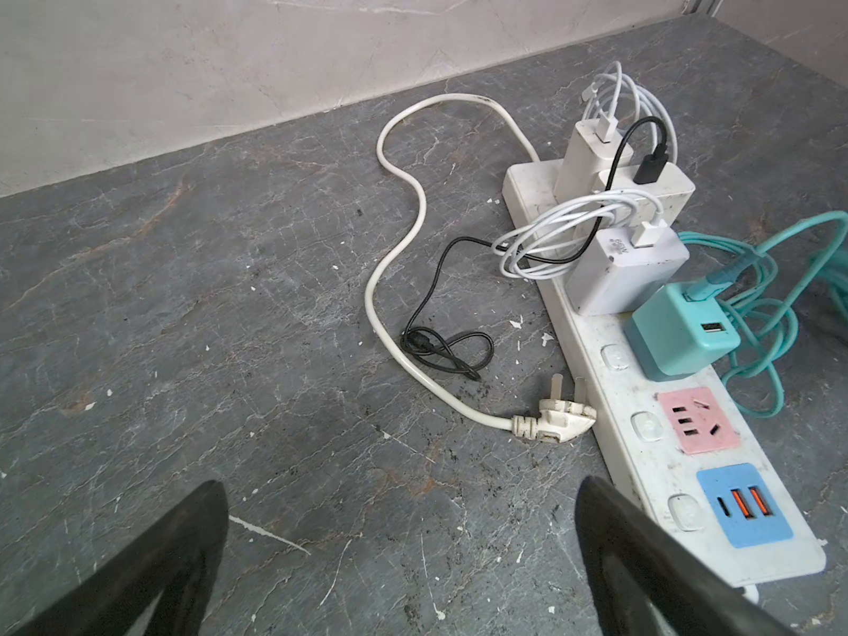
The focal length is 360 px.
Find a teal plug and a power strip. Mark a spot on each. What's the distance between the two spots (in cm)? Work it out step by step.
Teal plug: at (679, 332), depth ≈ 19.9 cm
Power strip: at (715, 495), depth ≈ 19.4 cm
Difference in the image plane ≈ 8.4 cm
Depth difference = 19.9 − 19.4 = 0.5 cm
Straight-line distance = √(difference in the image plane² + depth difference²) = √(8.4² + 0.5²) = 8.4 cm
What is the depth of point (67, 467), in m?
0.243
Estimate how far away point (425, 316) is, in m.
0.291
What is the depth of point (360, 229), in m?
0.342
